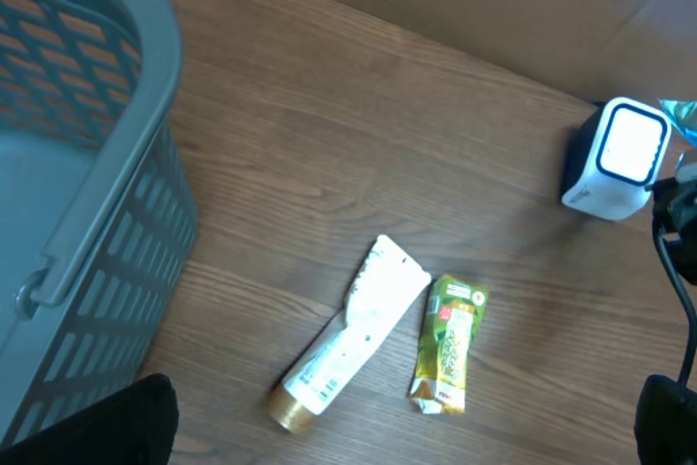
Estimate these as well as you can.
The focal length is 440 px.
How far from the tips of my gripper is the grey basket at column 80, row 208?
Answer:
About 18.1 cm
